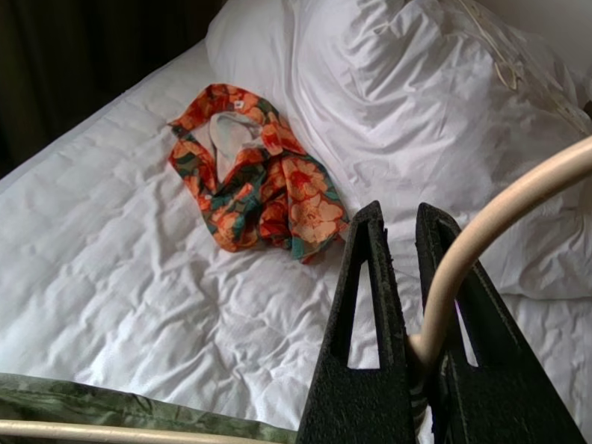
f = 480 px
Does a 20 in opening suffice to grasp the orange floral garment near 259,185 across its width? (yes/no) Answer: Yes.
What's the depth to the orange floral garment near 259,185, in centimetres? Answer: 84.0 cm or so.
